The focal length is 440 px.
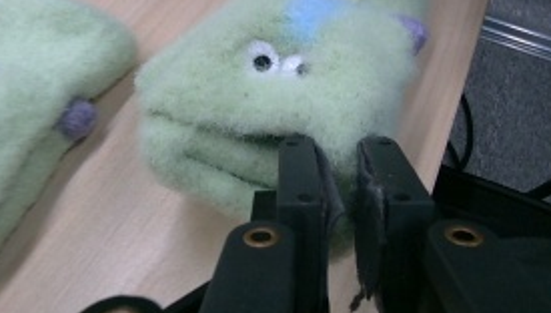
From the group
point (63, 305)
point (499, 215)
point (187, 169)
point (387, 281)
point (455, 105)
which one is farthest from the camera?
point (499, 215)

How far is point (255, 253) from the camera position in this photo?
65mm

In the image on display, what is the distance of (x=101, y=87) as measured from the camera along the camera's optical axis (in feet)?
0.512

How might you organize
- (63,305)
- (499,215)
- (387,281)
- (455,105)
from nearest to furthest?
(387,281)
(63,305)
(455,105)
(499,215)

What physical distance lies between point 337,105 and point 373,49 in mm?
19

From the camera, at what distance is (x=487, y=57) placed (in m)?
1.055

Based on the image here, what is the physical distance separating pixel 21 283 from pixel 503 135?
0.999 metres

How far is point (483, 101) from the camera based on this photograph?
0.985 metres

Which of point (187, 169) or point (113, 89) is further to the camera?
point (113, 89)

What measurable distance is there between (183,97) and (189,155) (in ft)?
0.042

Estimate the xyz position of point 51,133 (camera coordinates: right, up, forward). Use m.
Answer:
(-0.071, 0.007, 0.142)

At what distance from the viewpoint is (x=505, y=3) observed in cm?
115.6

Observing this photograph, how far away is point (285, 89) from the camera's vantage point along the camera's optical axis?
91 millimetres

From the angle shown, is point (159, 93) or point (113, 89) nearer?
point (159, 93)

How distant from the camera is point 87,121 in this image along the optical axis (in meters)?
0.149

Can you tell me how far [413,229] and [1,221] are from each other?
0.380 ft

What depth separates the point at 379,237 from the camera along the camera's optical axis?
2.89 inches

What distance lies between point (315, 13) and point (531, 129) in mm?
1026

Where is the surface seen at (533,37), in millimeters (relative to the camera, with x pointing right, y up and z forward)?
(684, 315, 1092)

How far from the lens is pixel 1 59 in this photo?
146mm

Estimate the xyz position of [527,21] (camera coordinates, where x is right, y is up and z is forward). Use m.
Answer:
(0.687, 0.367, 1.123)

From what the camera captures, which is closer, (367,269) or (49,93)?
(367,269)

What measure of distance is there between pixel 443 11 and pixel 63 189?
0.171 meters
